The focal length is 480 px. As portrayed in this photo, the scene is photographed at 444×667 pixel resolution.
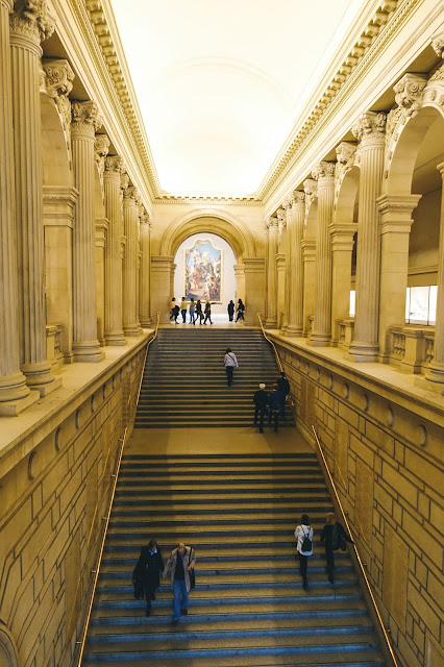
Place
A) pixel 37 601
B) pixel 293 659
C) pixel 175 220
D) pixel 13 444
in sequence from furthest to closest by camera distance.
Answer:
pixel 175 220, pixel 293 659, pixel 37 601, pixel 13 444

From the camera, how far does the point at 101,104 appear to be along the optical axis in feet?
33.4

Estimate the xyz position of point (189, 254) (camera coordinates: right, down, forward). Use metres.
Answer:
(-2.25, -5.40, 33.06)

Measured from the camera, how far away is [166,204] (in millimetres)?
23656

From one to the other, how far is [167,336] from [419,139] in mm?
12400

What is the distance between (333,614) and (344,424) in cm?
339

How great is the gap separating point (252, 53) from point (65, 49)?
8311mm

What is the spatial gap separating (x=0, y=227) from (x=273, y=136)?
15.8 meters

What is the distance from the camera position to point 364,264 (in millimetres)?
9672

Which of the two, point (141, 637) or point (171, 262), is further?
point (171, 262)

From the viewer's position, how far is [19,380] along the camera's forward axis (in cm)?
513

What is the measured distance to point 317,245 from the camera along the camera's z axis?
1289 cm

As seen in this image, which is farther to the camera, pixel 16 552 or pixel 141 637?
pixel 141 637

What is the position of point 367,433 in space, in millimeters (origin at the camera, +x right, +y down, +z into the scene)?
(2524, 1728, 8359)

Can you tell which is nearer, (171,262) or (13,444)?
(13,444)

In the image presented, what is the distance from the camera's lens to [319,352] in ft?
36.8

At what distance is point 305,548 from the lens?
8.16m

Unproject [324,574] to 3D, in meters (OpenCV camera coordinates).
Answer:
(1.86, 4.37, 8.71)

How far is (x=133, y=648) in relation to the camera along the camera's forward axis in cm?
723

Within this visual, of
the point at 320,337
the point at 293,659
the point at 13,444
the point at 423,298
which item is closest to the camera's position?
the point at 13,444

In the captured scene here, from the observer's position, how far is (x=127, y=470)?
35.9 ft

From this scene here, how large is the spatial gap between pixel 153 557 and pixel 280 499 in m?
3.57

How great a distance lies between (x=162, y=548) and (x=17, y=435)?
5673 mm
